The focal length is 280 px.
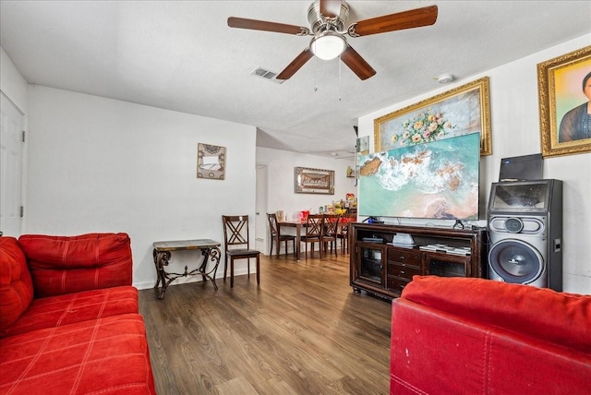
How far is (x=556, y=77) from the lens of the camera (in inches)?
89.8

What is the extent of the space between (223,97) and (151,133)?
3.90 ft

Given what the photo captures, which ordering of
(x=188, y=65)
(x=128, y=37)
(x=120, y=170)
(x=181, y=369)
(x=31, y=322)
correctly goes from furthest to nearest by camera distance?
(x=120, y=170) > (x=188, y=65) > (x=128, y=37) > (x=181, y=369) > (x=31, y=322)

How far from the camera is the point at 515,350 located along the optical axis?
679 mm

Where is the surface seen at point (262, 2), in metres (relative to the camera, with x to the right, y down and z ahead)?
(-0.22, -1.30, 1.83)

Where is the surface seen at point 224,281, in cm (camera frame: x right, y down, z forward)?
(-101, 121, 394)

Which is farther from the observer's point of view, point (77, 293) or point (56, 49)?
point (56, 49)

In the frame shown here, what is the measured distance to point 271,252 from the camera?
243 inches

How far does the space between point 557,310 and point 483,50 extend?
8.18ft

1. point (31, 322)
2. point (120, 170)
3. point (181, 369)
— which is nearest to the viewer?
point (31, 322)

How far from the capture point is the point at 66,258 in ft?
6.35

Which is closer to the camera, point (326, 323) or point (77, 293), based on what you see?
point (77, 293)

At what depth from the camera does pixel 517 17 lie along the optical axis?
6.45ft

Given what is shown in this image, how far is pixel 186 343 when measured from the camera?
2.17 meters

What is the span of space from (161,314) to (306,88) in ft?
9.32

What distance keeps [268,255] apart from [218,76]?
13.7 ft

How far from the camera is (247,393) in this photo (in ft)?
5.25

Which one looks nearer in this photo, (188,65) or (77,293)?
(77,293)

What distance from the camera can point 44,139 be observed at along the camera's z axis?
3121 millimetres

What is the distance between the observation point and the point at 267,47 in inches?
92.1

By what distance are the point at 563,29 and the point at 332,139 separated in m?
3.56

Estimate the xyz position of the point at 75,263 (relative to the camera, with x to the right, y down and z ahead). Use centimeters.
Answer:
(-158, 47, 197)

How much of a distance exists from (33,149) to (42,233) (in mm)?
928
